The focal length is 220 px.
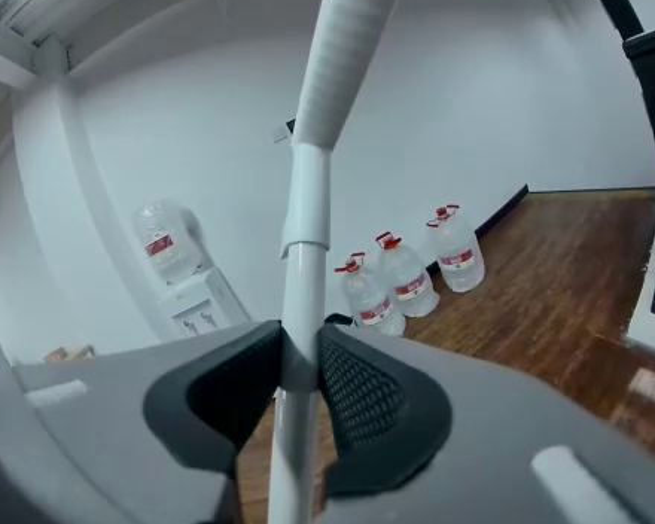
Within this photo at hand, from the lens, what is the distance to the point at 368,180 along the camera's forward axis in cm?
137.3

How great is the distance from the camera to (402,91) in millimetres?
1269

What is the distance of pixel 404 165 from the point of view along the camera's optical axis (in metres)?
1.406

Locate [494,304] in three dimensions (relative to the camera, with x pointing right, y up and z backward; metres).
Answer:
(0.920, -0.266, -1.135)

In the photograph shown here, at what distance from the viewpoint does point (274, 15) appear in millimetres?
915

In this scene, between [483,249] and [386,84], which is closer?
[386,84]

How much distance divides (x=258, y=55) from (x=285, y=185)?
2.895 ft

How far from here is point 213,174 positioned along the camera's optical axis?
1150 millimetres

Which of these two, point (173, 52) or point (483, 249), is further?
point (483, 249)

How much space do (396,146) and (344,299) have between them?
1.085 meters

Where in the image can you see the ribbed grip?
[347, 45]

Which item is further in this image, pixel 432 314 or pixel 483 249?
pixel 483 249

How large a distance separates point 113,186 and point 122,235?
0.328 m

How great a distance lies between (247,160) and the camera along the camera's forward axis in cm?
117.5

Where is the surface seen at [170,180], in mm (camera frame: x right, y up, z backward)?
(-942, 455, -1094)

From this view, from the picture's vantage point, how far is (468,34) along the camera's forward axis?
4.103 feet

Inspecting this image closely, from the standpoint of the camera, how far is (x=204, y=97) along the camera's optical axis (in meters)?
1.000

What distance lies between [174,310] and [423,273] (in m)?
1.407
